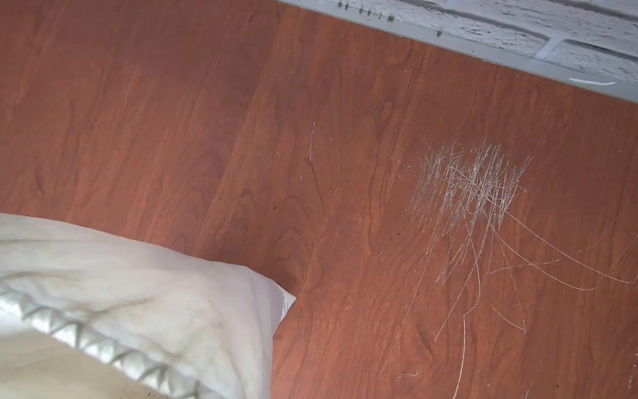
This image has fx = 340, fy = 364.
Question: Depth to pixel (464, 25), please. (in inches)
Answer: Approximately 21.3 in.

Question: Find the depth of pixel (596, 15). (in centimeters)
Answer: Approximately 49.1 cm.

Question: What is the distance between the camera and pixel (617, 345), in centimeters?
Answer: Approximately 44.0 cm.

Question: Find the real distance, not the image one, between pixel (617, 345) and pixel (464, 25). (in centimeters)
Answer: Approximately 41.1 cm.

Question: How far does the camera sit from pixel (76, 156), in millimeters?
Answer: Approximately 421 mm.

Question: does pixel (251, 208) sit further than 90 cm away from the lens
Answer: Nope.

